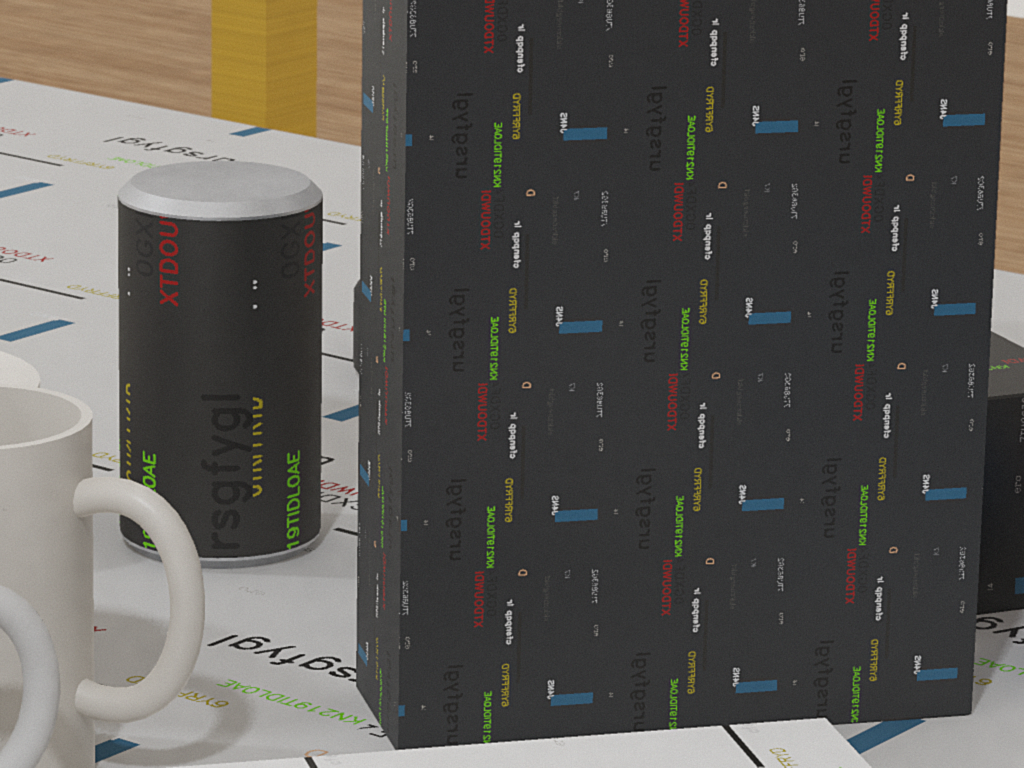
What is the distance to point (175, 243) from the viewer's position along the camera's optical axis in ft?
4.540

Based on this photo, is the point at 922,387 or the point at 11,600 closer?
the point at 11,600

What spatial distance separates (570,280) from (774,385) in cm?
7.0

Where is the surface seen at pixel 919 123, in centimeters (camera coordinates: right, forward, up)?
(11.6, 124.1, 7.4)

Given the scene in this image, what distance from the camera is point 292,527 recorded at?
4.656ft

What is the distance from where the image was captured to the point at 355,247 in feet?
5.987

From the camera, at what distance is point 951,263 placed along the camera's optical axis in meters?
1.255

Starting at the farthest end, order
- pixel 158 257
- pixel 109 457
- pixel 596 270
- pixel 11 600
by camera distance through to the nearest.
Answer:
pixel 109 457
pixel 158 257
pixel 596 270
pixel 11 600

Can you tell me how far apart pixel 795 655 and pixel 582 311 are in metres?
0.126

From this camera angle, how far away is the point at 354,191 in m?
1.921

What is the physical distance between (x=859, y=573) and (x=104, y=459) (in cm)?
35.3

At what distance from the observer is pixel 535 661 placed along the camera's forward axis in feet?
4.125

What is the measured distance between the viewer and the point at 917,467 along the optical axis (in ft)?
4.167

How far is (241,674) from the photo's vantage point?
1.320m

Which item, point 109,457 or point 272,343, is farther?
point 109,457

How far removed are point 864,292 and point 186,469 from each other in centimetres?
26.1

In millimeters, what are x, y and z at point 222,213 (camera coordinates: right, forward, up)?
(-91, 1380, 54)
